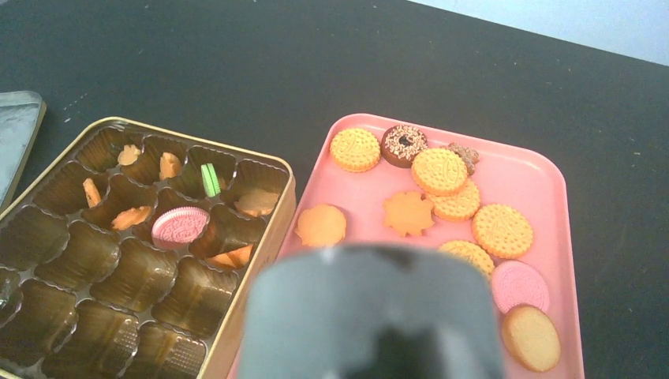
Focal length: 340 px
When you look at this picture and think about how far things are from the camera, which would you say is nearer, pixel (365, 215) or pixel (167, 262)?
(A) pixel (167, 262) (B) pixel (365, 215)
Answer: A
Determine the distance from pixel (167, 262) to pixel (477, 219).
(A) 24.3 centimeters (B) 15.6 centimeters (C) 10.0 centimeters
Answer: A
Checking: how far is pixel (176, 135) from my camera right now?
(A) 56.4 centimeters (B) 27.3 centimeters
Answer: B
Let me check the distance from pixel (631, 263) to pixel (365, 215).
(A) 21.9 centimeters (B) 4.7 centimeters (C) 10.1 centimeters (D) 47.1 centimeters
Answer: A
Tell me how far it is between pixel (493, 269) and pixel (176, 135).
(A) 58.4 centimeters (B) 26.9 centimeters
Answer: B
